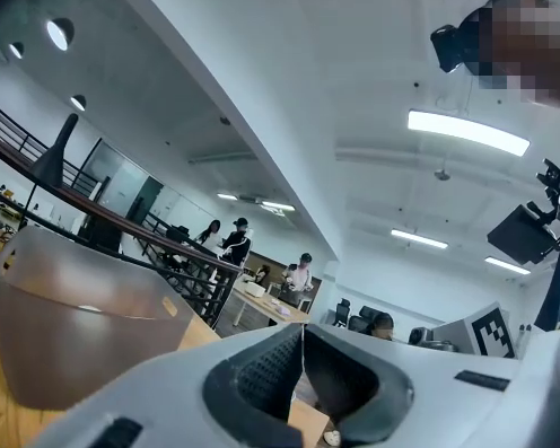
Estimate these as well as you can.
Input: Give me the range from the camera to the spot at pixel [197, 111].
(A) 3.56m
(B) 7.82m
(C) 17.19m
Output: A
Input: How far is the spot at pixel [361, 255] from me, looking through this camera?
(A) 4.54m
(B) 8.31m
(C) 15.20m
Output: A
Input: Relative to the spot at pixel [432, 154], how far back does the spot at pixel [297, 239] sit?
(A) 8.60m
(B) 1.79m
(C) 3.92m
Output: C
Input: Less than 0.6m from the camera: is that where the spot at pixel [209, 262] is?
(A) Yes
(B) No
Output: B
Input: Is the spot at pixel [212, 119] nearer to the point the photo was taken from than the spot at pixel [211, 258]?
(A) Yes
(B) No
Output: B
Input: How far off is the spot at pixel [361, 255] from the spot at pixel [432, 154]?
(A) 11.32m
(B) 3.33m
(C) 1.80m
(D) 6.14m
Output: B
